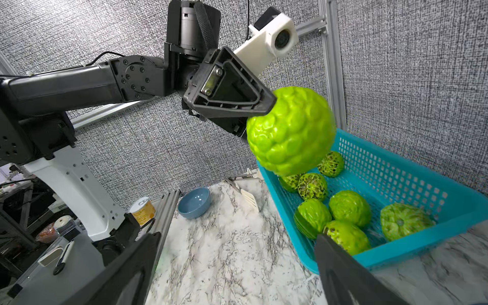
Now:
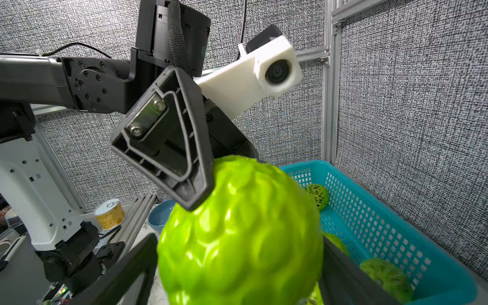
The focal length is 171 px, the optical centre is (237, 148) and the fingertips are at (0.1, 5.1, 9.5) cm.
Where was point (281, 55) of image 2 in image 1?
[284, 26]
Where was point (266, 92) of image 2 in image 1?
[276, 55]
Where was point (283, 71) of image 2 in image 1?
[285, 38]
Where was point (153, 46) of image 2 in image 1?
[180, 40]
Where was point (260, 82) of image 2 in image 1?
[271, 49]
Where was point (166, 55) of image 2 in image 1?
[193, 44]
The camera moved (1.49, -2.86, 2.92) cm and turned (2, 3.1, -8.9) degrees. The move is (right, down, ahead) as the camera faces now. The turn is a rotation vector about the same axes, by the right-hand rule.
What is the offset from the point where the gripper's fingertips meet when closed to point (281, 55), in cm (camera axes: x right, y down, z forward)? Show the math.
Match in image 1: (284, 26)
Lens distortion: small, but non-square pixels can throw off triangulation
Depth: about 11.5 cm
Right of the camera: about 3.0 cm
Down from the camera: about -5.8 cm
Offset = (right, down, depth) - fingertips = (3.0, -5.8, 11.5) - (0.1, 5.1, 9.5) = (2.9, -10.9, 2.0) cm
Would the fingertips close on that exact spot? no
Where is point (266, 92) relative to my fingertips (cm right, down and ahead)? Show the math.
Match in image 1: (276, 55)
Lens distortion: small, but non-square pixels can throw off triangulation
Depth: about 13.4 cm
Right of the camera: about 2.3 cm
Down from the camera: about -4.0 cm
Offset = (right, down, depth) - fingertips = (2.3, -4.0, 13.4) - (0.1, 5.1, 9.5) = (2.2, -9.1, 3.9) cm
Would the fingertips close on that exact spot? no
